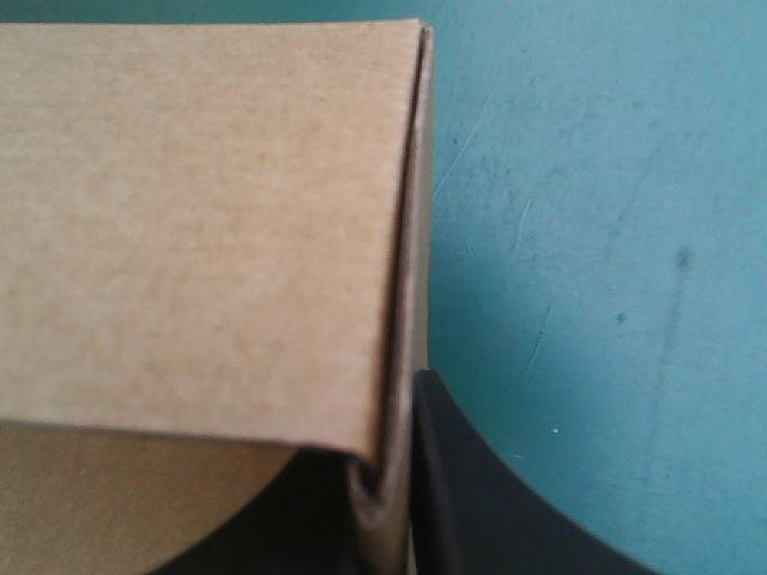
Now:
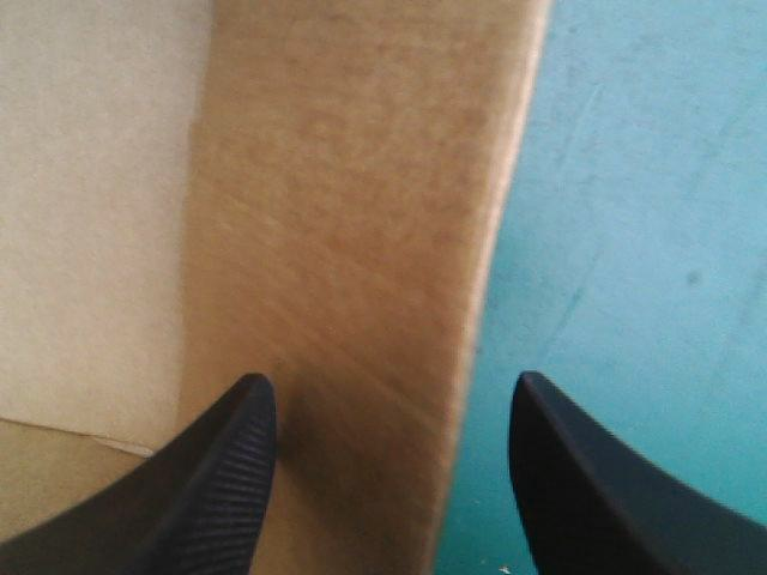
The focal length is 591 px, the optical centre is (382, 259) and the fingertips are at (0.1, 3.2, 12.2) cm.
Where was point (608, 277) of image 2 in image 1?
[559, 321]
